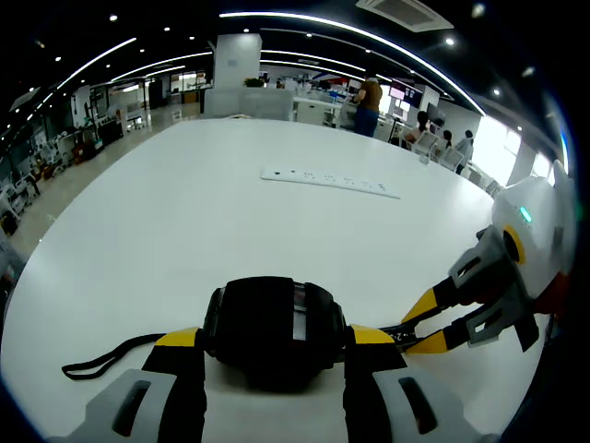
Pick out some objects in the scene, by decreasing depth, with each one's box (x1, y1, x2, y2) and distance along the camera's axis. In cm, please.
green potted plant: [243, 78, 264, 88]; 268.7 cm
gray office chair: [336, 102, 357, 131]; 266.6 cm
gray office chair: [410, 130, 442, 158]; 221.7 cm
white power strip: [261, 167, 400, 199]; 36.7 cm

